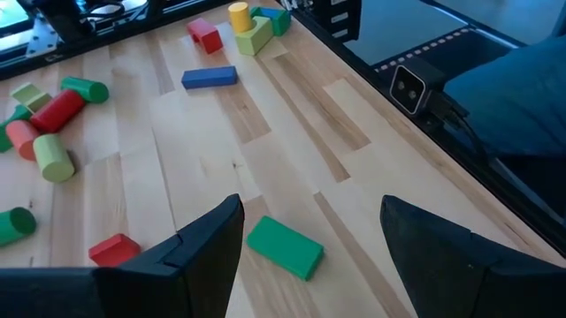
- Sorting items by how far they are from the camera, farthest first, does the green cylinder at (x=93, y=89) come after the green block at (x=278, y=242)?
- no
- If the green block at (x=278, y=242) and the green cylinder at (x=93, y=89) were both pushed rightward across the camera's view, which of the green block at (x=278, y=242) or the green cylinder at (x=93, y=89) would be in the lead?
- the green block
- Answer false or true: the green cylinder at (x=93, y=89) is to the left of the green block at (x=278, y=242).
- true
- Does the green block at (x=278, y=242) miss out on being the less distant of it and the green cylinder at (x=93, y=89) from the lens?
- no
